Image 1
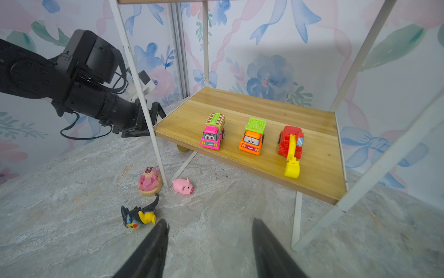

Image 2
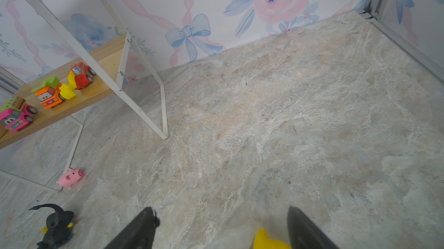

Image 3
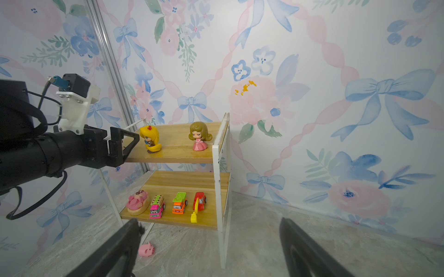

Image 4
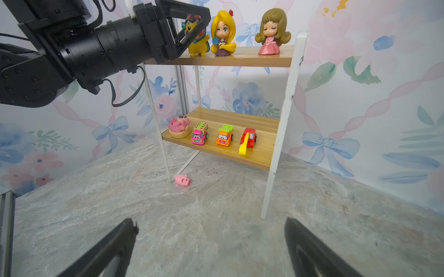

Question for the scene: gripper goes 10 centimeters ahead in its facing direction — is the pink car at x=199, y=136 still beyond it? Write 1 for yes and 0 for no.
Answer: 1
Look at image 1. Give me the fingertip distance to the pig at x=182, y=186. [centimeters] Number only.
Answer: 26.5
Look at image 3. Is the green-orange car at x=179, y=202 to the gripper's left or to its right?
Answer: left
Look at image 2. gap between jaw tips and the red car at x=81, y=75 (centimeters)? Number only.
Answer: 32.6
